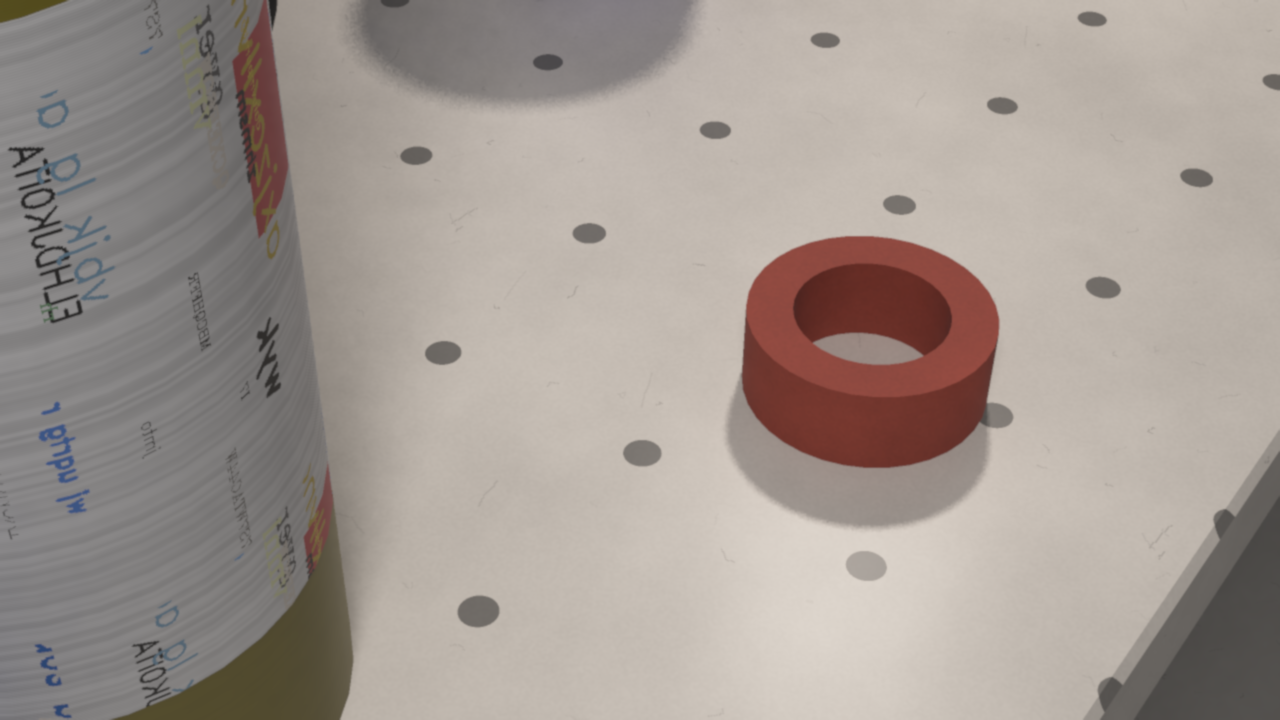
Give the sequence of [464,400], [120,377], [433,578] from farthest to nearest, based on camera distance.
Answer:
[464,400], [433,578], [120,377]

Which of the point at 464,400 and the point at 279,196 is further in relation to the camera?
the point at 464,400

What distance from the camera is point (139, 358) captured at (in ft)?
0.801

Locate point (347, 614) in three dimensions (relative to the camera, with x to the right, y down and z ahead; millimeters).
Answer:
(-51, 44, 332)

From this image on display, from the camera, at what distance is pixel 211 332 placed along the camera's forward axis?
0.252 meters

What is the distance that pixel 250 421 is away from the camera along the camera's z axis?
26.8 centimetres

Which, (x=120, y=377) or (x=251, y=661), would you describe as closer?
(x=120, y=377)

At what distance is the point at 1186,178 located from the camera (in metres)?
0.454

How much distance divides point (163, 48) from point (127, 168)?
1.5cm

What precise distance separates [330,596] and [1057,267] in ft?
0.634

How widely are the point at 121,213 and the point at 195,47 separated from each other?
22 millimetres

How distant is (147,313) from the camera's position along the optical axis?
0.791 ft

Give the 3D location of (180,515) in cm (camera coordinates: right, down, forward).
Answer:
(-6.4, 2.2, 26.4)

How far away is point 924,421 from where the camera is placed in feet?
1.221

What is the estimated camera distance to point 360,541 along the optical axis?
1.187 ft

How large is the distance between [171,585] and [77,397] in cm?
4.0

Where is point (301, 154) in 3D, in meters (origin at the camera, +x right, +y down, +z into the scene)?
(-0.081, -0.049, 0.457)

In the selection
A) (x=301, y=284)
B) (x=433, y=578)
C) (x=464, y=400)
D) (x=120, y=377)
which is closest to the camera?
(x=120, y=377)

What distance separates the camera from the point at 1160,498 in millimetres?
373

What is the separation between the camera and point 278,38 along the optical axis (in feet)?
1.628

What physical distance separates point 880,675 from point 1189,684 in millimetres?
878

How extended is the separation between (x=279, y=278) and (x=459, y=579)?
0.340 ft

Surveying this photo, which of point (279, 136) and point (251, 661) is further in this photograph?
point (251, 661)
